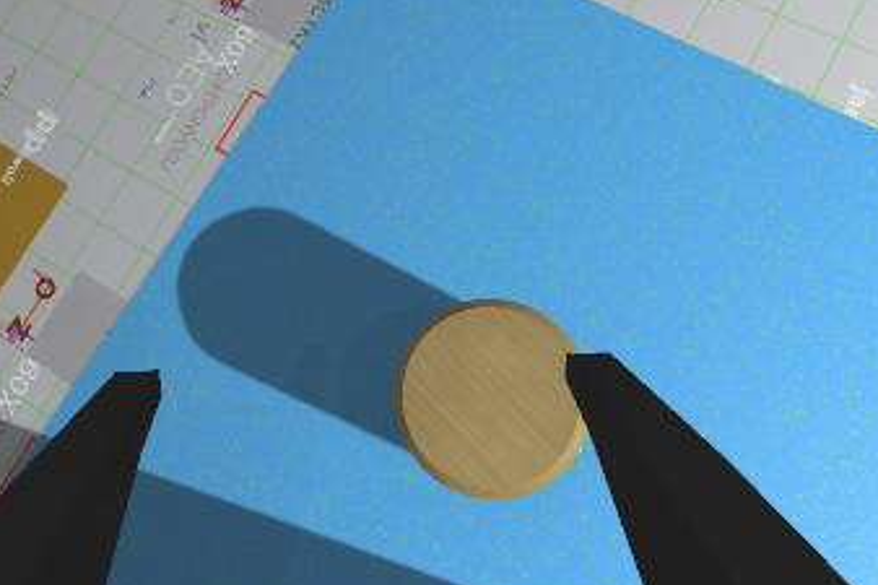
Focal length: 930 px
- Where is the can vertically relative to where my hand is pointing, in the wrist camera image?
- down 9.3 cm
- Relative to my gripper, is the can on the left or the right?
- right
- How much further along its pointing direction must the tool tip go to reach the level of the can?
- 14.8 cm
